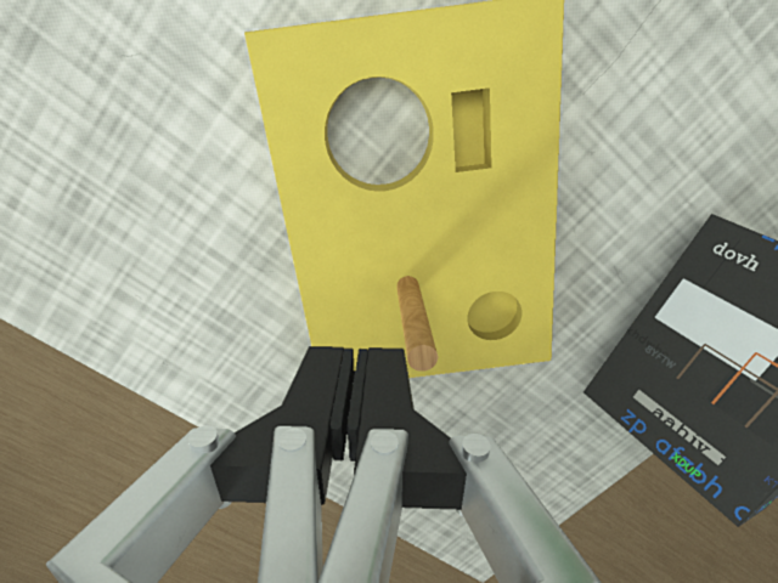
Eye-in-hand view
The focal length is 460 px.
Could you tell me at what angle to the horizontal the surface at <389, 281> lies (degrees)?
1 degree.

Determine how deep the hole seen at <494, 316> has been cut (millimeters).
9 millimeters.

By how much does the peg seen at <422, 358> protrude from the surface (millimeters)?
65 millimeters.

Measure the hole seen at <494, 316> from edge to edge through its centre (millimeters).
28 millimeters.

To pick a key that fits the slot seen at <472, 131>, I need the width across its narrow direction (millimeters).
16 millimeters.

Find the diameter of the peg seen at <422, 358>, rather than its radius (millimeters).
11 millimeters.

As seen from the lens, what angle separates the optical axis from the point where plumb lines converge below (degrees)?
24 degrees.

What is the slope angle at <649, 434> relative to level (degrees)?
61 degrees.

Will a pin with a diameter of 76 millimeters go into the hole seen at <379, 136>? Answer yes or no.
No.

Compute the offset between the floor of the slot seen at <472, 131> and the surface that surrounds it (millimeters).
13 millimeters.

